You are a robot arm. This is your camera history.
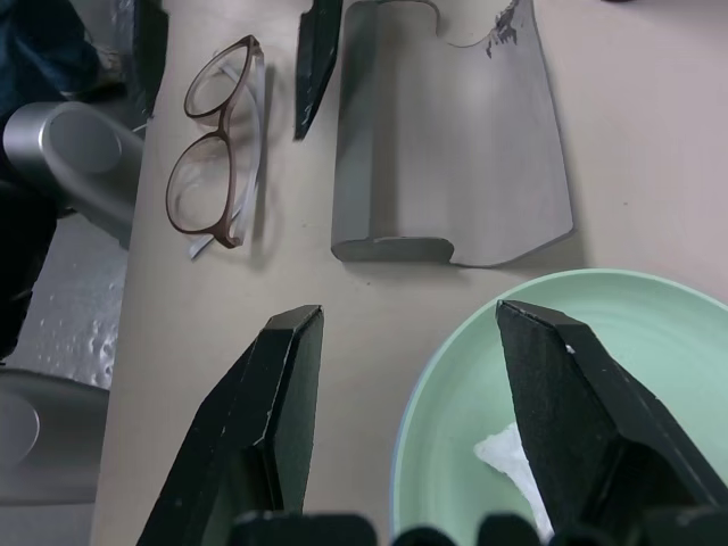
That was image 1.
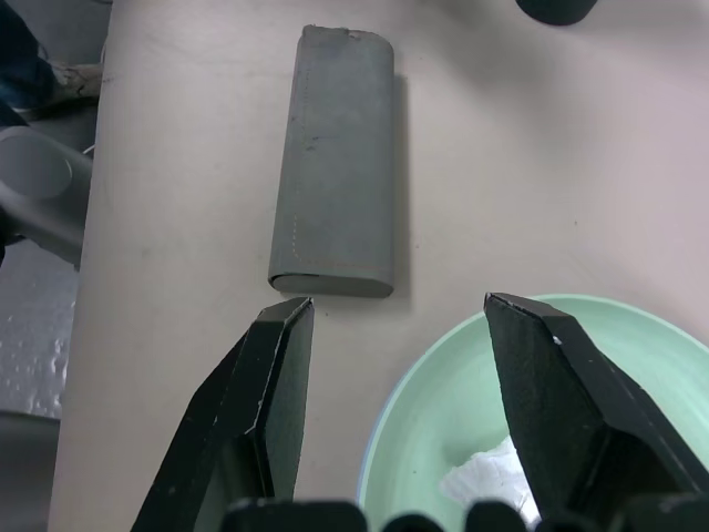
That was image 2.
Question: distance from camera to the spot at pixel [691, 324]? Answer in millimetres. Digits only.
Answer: 231

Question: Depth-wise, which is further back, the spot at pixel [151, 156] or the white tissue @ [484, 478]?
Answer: spot at pixel [151, 156]

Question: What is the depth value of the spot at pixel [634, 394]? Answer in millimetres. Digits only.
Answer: 65

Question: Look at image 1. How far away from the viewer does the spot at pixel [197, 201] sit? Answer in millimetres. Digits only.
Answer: 230

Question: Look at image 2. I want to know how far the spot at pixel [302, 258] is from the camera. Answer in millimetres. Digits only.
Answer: 195

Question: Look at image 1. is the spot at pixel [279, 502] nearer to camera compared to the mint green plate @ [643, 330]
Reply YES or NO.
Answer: YES

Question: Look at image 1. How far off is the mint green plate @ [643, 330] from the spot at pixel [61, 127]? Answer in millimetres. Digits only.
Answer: 398

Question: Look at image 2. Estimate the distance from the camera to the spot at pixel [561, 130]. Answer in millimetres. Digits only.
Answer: 267

